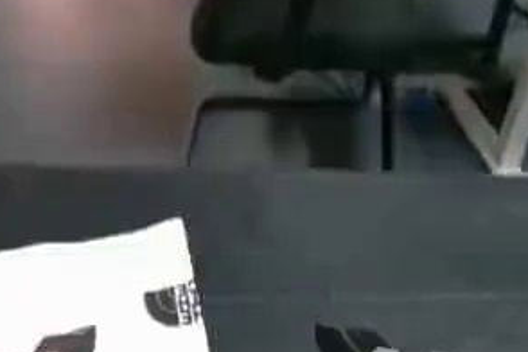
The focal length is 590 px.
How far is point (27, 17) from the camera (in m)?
2.798
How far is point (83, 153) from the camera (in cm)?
188.3
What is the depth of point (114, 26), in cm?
267.1
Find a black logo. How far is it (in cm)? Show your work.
Pixel: (173, 302)
Endpoints: (149, 313), (197, 301)
Apparent span = √((197 - 149)² + (313 - 301)²) = 49 px
Real span ≈ 2.5 cm
Distance = focal length × real span / apparent span = 590 × 2.5 / 49 = 30.1 cm
